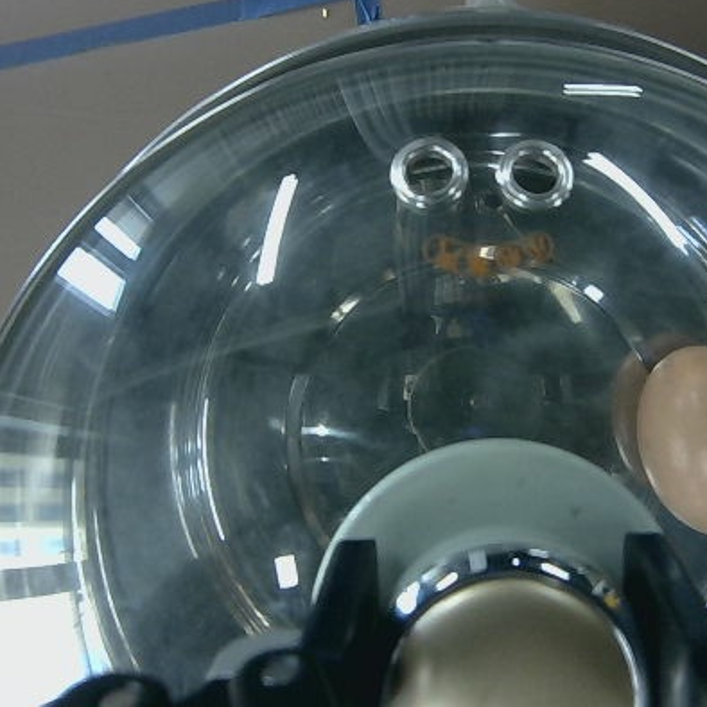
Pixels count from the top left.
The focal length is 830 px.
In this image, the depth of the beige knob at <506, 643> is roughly one hundred twenty-nine millimetres.
